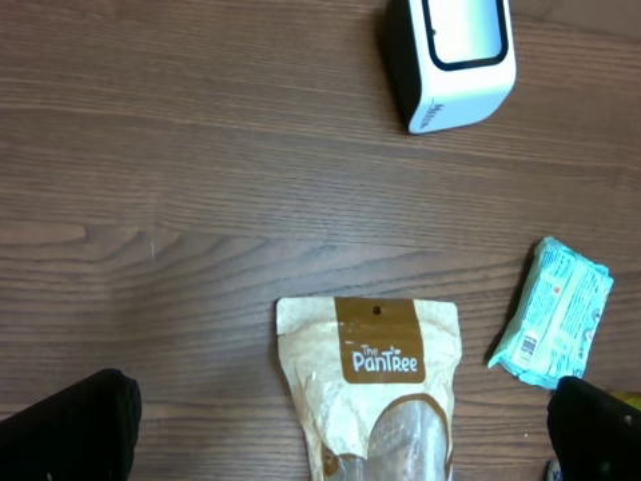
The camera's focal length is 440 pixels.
In the camera's view, which way would the white barcode scanner need to slide to line up with the teal packet at (545,345): right or left?
right
If the camera turned toward the white barcode scanner and badly overshot, from which edge of the view would the white barcode scanner leave, right or left?
left
Scanning the camera image from right to left, does the teal packet at (545,345) show up later than the gripper?
no
